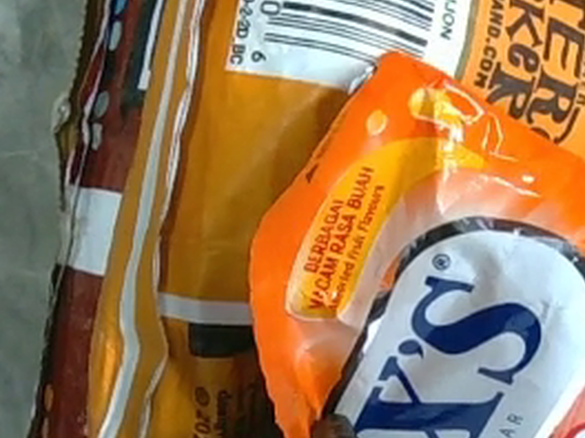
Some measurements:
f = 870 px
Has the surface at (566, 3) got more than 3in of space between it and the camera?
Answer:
yes
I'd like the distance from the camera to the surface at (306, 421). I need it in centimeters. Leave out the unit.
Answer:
12.8
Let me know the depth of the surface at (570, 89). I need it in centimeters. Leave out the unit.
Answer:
15.0
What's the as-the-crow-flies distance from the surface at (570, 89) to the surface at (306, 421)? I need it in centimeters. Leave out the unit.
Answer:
7.3
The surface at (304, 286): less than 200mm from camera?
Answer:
yes
